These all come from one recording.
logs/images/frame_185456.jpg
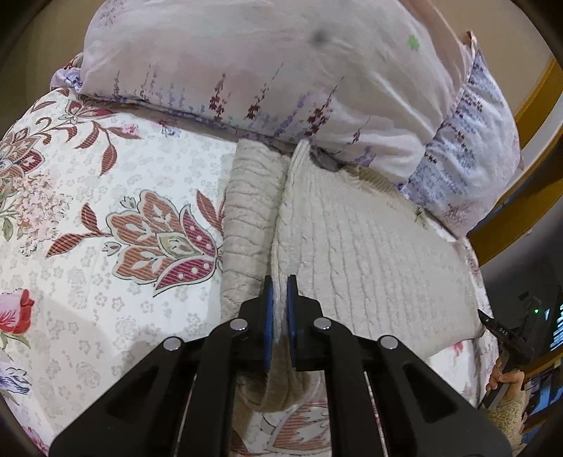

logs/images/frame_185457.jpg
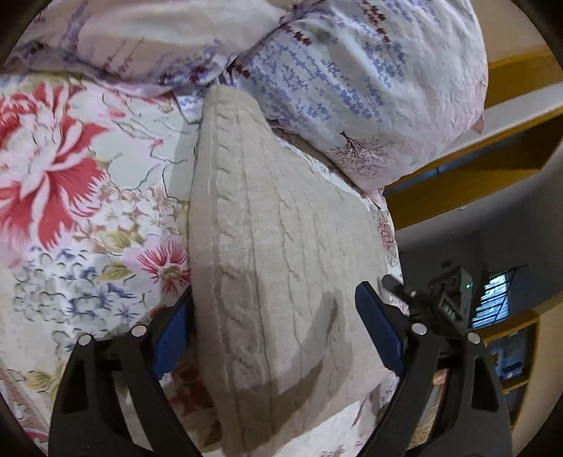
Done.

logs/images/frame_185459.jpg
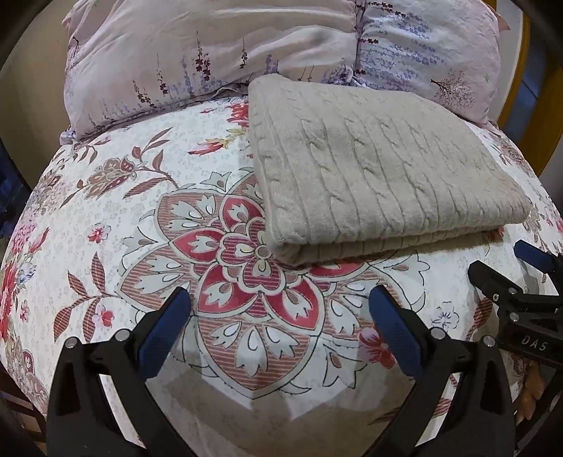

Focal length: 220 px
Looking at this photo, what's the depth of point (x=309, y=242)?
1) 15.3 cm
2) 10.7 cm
2
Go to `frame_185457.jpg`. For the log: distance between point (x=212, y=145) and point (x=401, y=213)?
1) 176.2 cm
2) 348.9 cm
1
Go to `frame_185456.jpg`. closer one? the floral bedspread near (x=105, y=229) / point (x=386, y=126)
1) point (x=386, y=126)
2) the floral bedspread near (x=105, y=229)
2
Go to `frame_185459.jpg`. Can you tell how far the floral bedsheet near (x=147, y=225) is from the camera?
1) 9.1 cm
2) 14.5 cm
2
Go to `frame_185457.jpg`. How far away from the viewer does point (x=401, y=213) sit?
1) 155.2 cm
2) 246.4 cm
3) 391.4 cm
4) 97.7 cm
1
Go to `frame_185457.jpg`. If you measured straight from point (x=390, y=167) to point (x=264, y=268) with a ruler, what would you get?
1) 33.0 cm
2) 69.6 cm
1
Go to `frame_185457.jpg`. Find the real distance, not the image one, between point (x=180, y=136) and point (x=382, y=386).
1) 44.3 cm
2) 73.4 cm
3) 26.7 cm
1
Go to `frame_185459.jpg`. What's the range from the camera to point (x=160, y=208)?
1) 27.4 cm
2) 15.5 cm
2
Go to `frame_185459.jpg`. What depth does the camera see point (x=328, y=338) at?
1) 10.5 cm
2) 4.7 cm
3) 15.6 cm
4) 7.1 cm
1
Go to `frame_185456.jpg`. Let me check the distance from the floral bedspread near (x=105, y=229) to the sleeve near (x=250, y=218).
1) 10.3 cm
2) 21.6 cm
1
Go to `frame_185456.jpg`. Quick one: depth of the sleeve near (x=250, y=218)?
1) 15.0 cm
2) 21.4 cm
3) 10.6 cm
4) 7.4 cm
1
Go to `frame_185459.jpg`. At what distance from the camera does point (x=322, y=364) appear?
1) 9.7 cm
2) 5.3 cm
1
